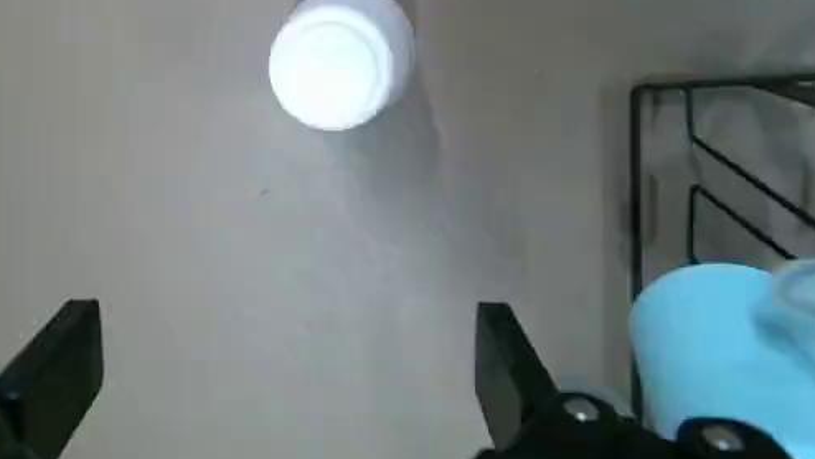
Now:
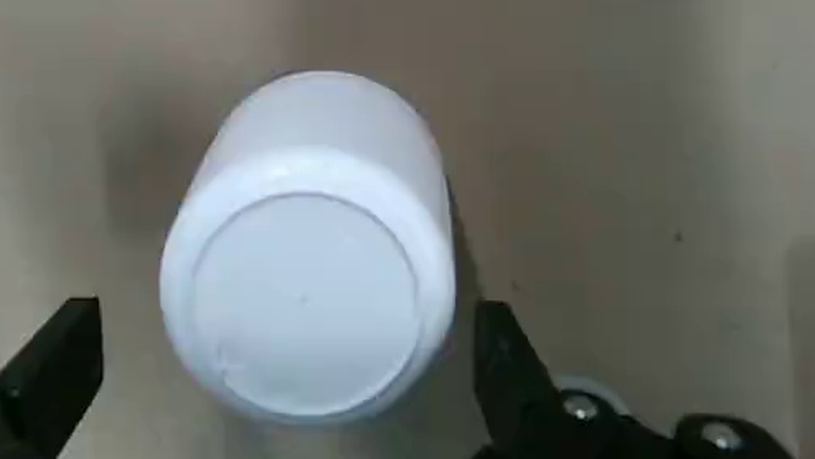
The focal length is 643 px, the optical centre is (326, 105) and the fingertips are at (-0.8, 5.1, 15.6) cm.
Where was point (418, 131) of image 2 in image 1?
[393, 4]
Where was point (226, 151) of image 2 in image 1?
[303, 7]
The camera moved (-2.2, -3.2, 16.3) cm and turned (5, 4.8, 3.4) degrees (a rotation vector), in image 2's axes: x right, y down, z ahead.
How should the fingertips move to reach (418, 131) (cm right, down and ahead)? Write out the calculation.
Same point in image 1: (393, 4)
Lens distortion: small
With the camera's turn undone = (393, 4) rotated by (-5, -4.8, -3.4) degrees = (334, 59)
Disparity in x = 334 − 418 = -84 px
Pixels from centre = 334 − 326 = 8 px
Depth = (focal length × move right − pixels from centre × move ahead) / disparity = (643 × (-2.2) − 8 × 16.3) / (-84) = (-1414.6 − 130.4) / (-84) = -1545 / (-84) = 18.4 cm
Right of the camera = (x − centre x) × depth / focal length = (418 − 326) × 18.4 / 643 = 2.6 cm
Down from the camera = (y − centre y) × depth / focal length = (131 − 105) × 18.4 / 643 = 0.7 cm
From the fingertips = (right, down, depth) − fingertips = (2.6, 0.7, 18.4) − (-0.8, 5.1, 15.6) = (3.4, -4.4, 2.8) cm
Between the fingers? no
